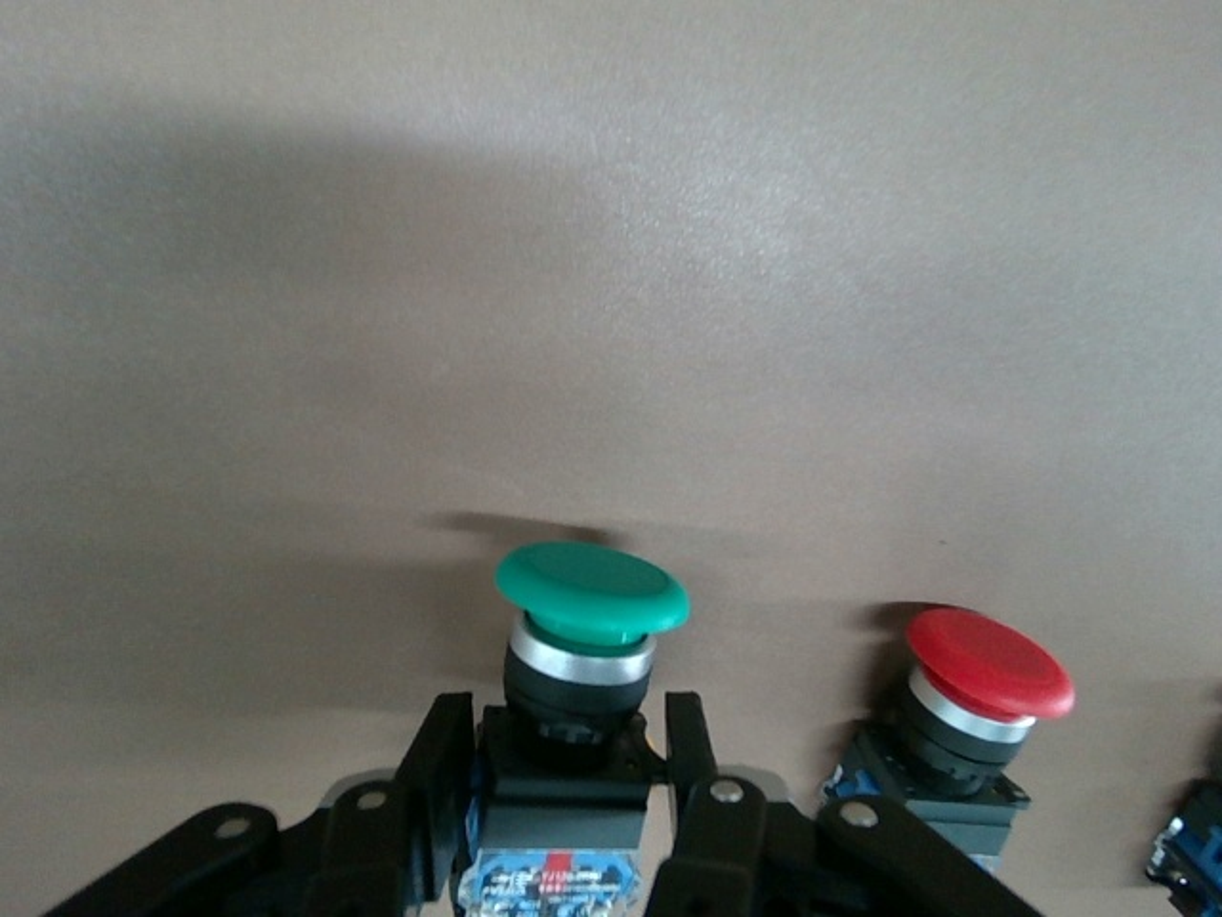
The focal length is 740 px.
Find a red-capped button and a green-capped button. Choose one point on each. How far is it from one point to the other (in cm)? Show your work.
Red-capped button: pixel (990, 669), depth ~ 16.8 cm
Green-capped button: pixel (587, 593), depth ~ 13.1 cm
Difference in the image plane ~ 9.4 cm
Depth difference = 16.8 - 13.1 = 3.7 cm
Straight-line distance = sqrt(difference in the image plane**2 + depth difference**2) = sqrt(9.4**2 + 3.7**2) = 10.1 cm
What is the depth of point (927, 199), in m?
0.156
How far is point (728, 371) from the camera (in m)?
0.162
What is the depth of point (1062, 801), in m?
0.219
